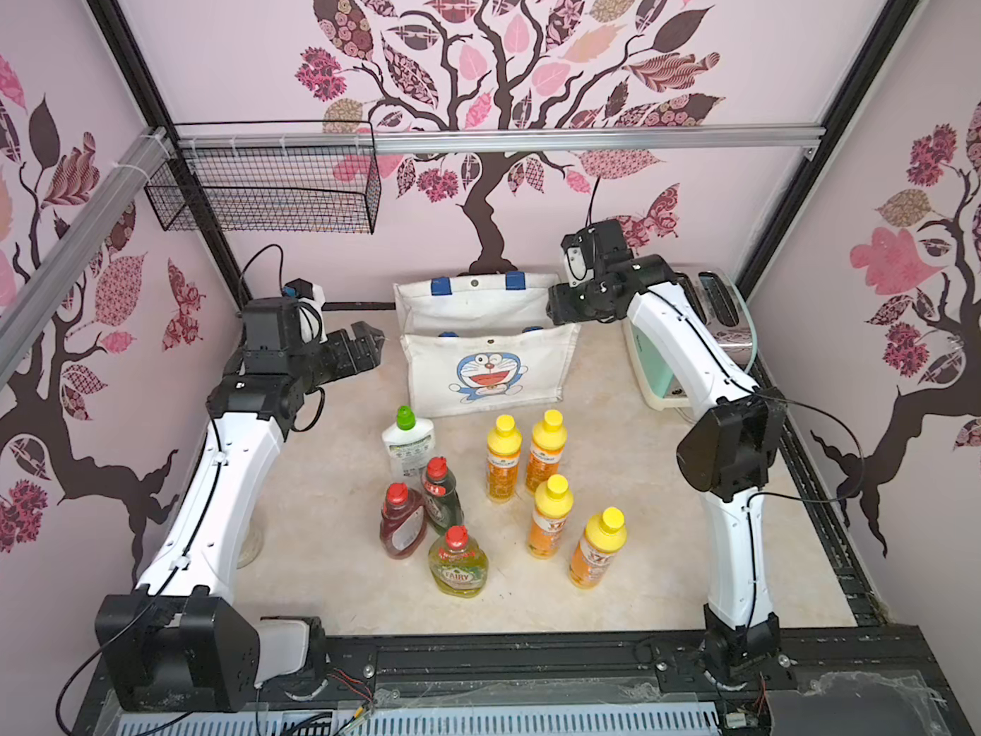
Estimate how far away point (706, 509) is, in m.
0.63
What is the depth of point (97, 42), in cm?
78.0
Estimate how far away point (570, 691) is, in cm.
73.9
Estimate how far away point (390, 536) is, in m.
0.77
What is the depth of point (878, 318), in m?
0.85
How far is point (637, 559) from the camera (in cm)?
85.9
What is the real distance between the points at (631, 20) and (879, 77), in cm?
42.7
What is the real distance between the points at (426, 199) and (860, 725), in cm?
111.8
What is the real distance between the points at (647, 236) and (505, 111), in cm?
44.7
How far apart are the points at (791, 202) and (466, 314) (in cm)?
69.9
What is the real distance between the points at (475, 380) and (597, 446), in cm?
27.5
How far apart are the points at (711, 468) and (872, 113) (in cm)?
75.8
